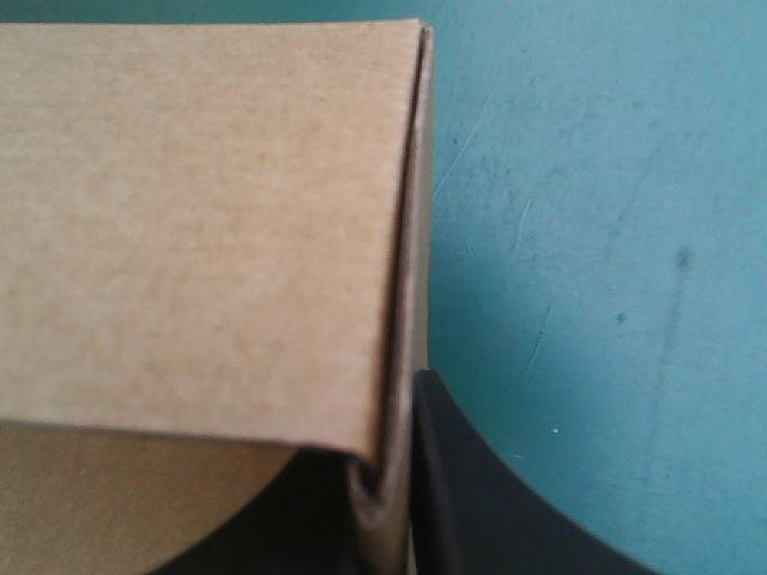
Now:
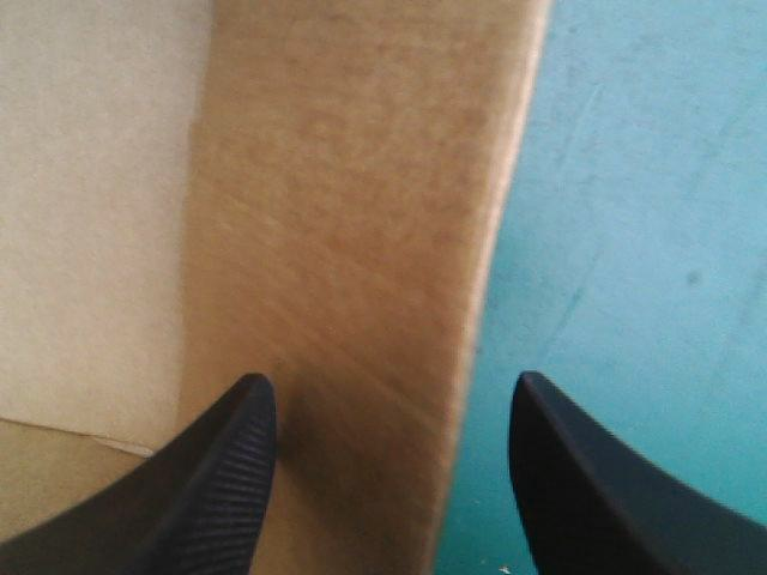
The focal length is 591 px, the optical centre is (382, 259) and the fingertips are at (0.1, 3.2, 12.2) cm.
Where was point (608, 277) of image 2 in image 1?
[559, 321]
